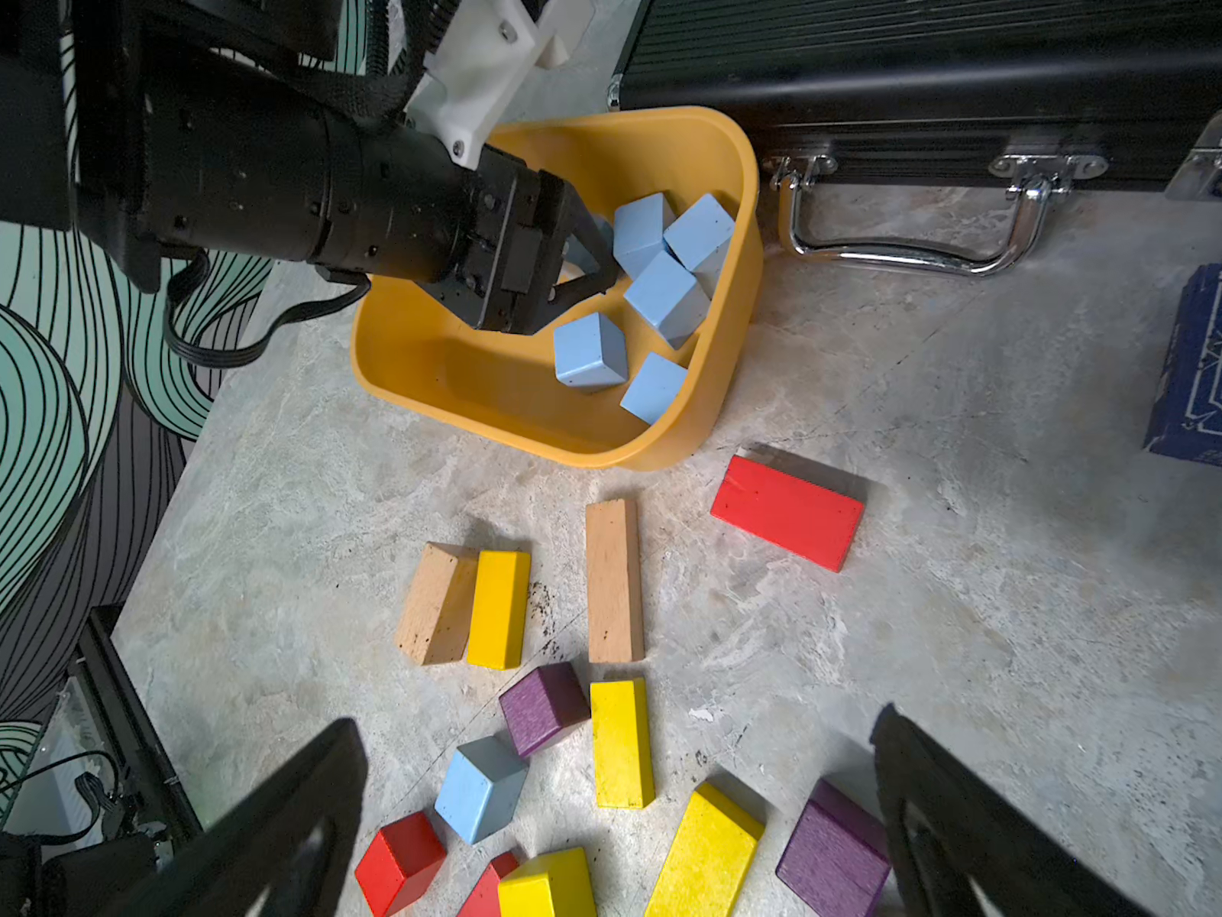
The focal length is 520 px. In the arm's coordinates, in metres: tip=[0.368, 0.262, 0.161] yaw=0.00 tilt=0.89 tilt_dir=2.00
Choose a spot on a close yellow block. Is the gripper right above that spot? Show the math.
Close yellow block: pixel (718, 835)
Going straight down, the gripper lands at: (771, 682)
Offset right in the image ≈ -0.024 m
Offset up in the image ≈ -0.054 m
Image right, in the arm's axes = (cos(yaw), sin(yaw)) = (cos(0.00), sin(0.00)) = (1.000, 0.000)
Image up, in the arm's axes = (-sin(yaw), cos(yaw)) = (0.000, 1.000)
Move = offset right × image right + offset up × image up = -0.024 × (1.000, 0.000) + (-0.054) × (0.000, 1.000) = (-0.024, -0.054) m
Goal = tip + move = (0.368, 0.262) + (-0.024, -0.054) = (0.344, 0.208) m
Distance to move = √((-0.024)² + (-0.054)²) = 0.059 m
Lined up (within 0.02 m)? 0.059 ≥ 0.02, so no
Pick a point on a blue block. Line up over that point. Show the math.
Blue block: pixel (479, 791)
Going straight down, the gripper lands at: (771, 682)
Offset right in the image ≈ -0.137 m
Offset up in the image ≈ -0.049 m
Image right, in the arm's axes = (cos(yaw), sin(yaw)) = (cos(0.00), sin(0.00)) = (1.000, 0.000)
Image up, in the arm's axes = (-sin(yaw), cos(yaw)) = (0.000, 1.000)
Move = offset right × image right + offset up × image up = -0.137 × (1.000, 0.000) + (-0.049) × (0.000, 1.000) = (-0.137, -0.049) m
Goal = tip + move = (0.368, 0.262) + (-0.137, -0.049) = (0.231, 0.213) m
Distance to move = √((-0.137)² + (-0.049)²) = 0.145 m
Lined up to begin with (within 0.02 m)? 0.145 ≥ 0.02, so no
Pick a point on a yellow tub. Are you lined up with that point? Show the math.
Yellow tub: pixel (479, 380)
Going straight down, the gripper lands at: (771, 682)
Offset right in the image ≈ -0.172 m
Offset up in the image ≈ 0.169 m
Image right, in the arm's axes = (cos(yaw), sin(yaw)) = (cos(0.00), sin(0.00)) = (1.000, 0.000)
Image up, in the arm's axes = (-sin(yaw), cos(yaw)) = (0.000, 1.000)
Move = offset right × image right + offset up × image up = -0.172 × (1.000, 0.000) + 0.169 × (0.000, 1.000) = (-0.172, 0.169) m
Goal = tip + move = (0.368, 0.262) + (-0.172, 0.169) = (0.196, 0.431) m
Distance to move = √((-0.172)² + 0.169²) = 0.241 m
Lined up (within 0.02 m)? 0.241 ≥ 0.02, so no
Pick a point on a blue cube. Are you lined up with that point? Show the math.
Blue cube: pixel (651, 393)
Going straight down, the gripper lands at: (771, 682)
Offset right in the image ≈ -0.038 m
Offset up in the image ≈ 0.122 m
Image right, in the arm's axes = (cos(yaw), sin(yaw)) = (cos(0.00), sin(0.00)) = (1.000, 0.000)
Image up, in the arm's axes = (-sin(yaw), cos(yaw)) = (0.000, 1.000)
Move = offset right × image right + offset up × image up = -0.038 × (1.000, 0.000) + 0.122 × (0.000, 1.000) = (-0.038, 0.122) m
Goal = tip + move = (0.368, 0.262) + (-0.038, 0.122) = (0.330, 0.384) m
Distance to move = √((-0.038)² + 0.122²) = 0.128 m
Lined up (within 0.02 m)? 0.128 ≥ 0.02, so no
